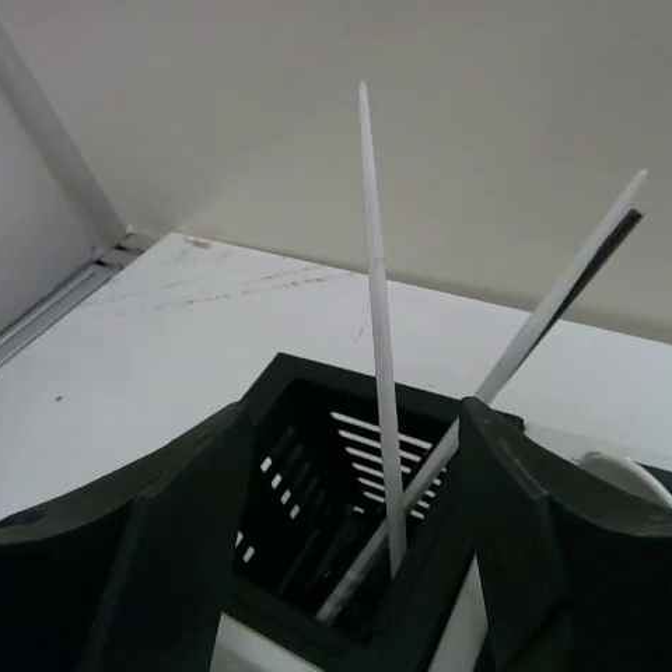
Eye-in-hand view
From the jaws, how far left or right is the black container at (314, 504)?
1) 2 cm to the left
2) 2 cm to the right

1)

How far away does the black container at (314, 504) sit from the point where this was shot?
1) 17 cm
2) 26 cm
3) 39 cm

2)

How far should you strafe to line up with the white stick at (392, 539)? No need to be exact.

1 cm to the right

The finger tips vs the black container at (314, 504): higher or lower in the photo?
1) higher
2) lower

1)

